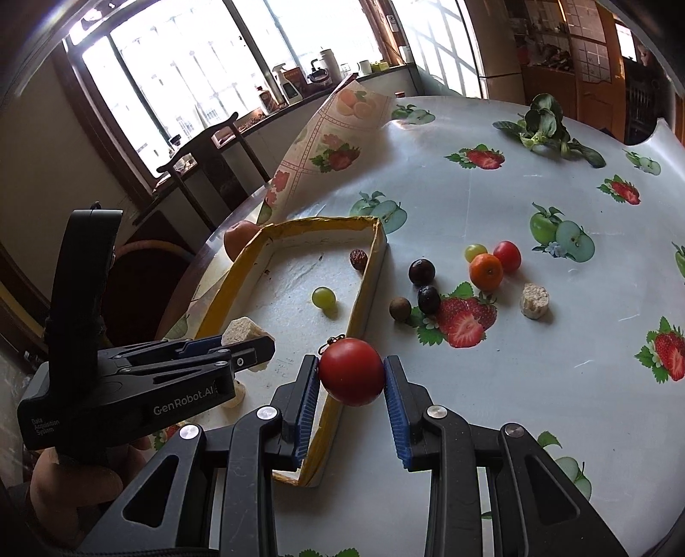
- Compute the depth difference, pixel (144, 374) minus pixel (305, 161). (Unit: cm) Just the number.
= -35.8
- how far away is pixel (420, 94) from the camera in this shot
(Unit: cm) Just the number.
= 139.2
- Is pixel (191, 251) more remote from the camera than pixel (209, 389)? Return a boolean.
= true
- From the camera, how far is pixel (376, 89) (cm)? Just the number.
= 126.3
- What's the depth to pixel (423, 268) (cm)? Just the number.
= 26.1
